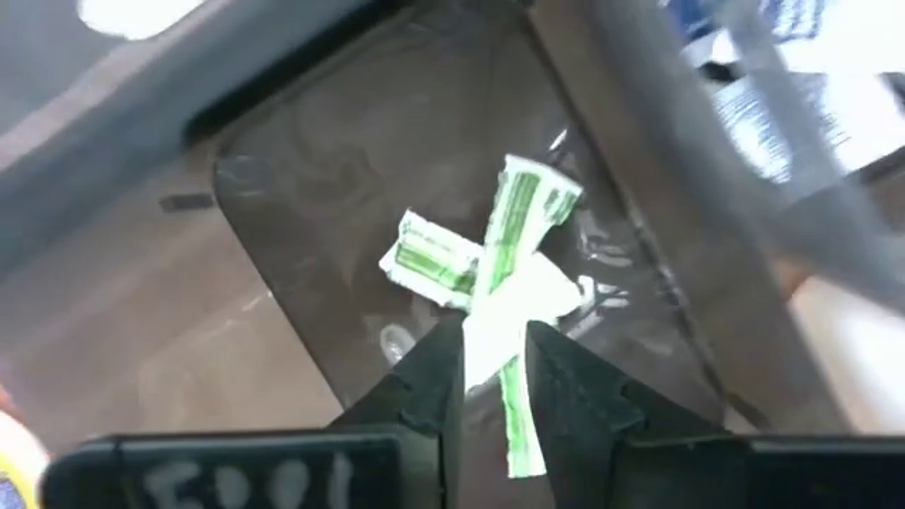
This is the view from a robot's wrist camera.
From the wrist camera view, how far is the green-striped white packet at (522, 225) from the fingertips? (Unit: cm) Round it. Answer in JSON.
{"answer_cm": 4}
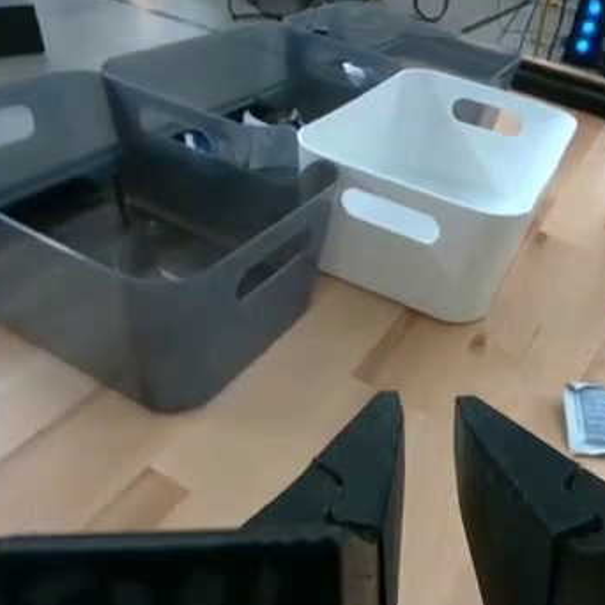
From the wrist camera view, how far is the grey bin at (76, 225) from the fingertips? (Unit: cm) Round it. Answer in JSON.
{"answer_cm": 35}
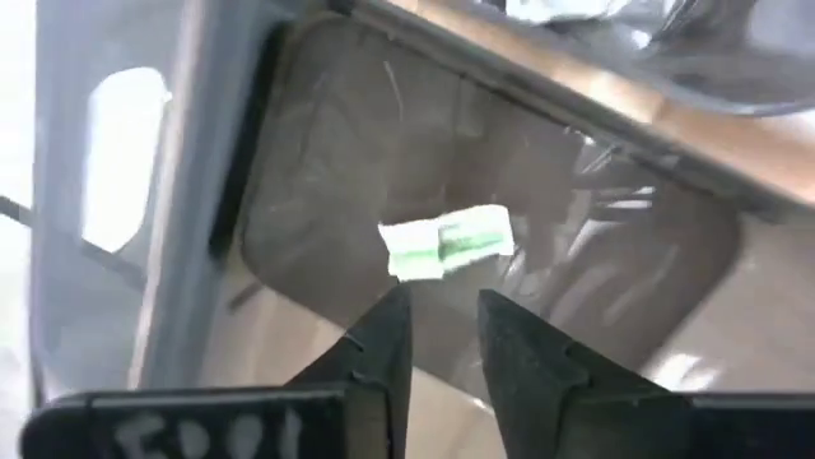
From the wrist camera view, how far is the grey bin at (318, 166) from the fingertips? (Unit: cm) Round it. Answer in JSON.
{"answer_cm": 9}
